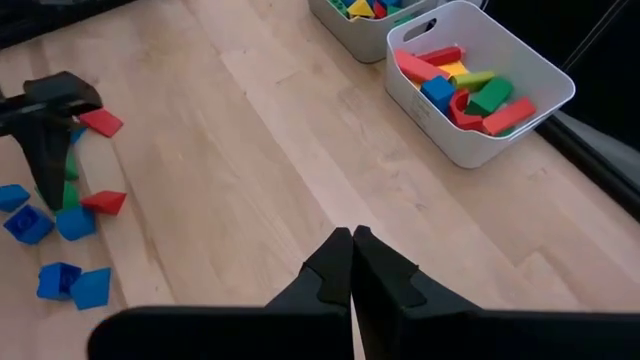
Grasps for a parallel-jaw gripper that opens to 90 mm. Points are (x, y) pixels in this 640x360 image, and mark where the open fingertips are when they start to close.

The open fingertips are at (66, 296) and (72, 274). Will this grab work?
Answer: No

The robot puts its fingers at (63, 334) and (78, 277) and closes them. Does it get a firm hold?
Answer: No

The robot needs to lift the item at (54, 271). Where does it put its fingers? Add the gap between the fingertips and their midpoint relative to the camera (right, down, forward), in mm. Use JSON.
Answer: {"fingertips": [[59, 327], [87, 246]], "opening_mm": 85, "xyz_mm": [-270, 111, 349]}

